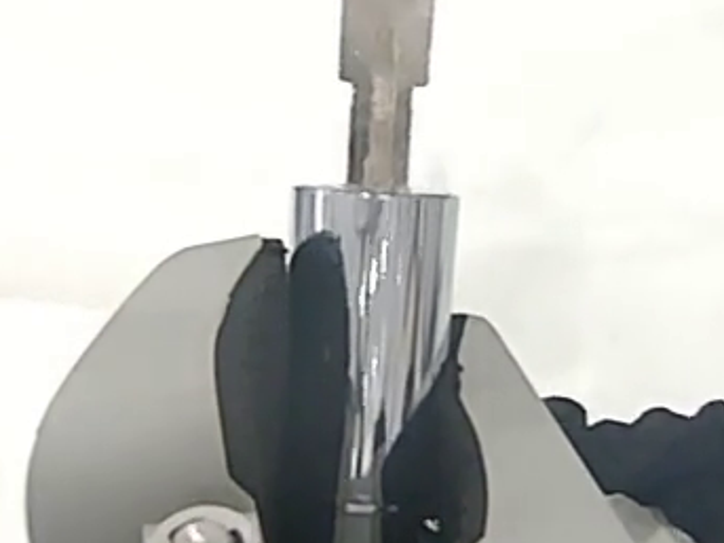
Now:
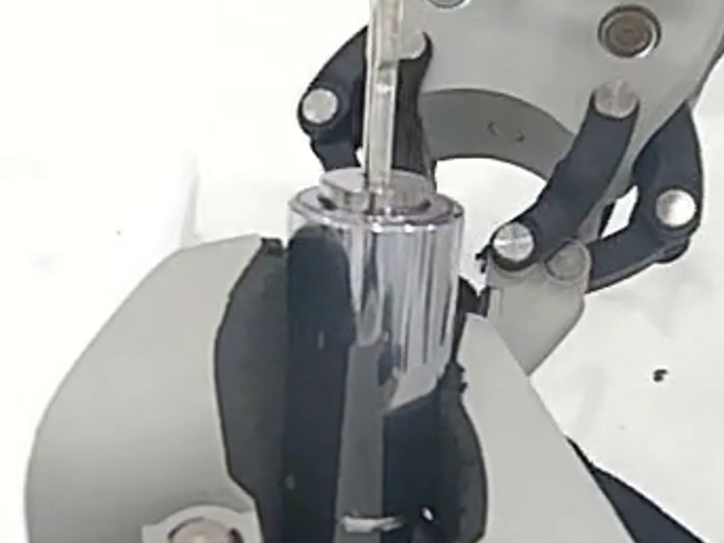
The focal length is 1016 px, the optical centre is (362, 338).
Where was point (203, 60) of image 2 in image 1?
[451, 86]
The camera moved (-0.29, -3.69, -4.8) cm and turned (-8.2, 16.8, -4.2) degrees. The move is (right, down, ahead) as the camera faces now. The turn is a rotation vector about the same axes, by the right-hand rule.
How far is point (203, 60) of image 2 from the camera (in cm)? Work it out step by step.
Same point in image 1: (451, 86)
Lens distortion: small
Corrected for the turn = (451, 86) rotated by (8.2, -16.8, 4.2) degrees = (172, -85)
Shift in y = -85 - 60 = -145 px
Pixels from centre = -85 - 338 = -423 px
Depth = (focal length * move down - pixels from centre * move ahead) / shift = (1016 * (-3.69) - (-423) * (-4.8)) / (-145) = (-3749.04 - 2030.4) / (-145) = -5779.44 / (-145) = 39.9 cm
